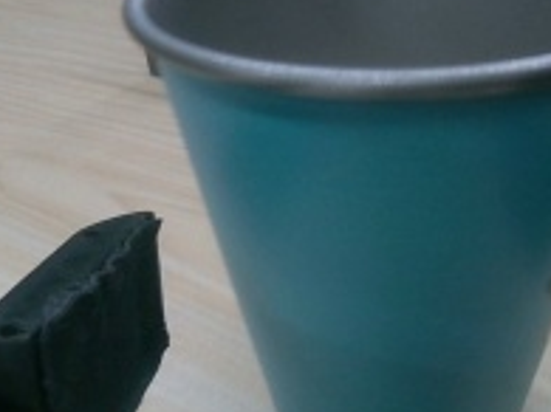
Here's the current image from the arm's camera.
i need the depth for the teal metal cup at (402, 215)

around 78 millimeters

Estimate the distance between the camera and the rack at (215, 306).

no rack visible

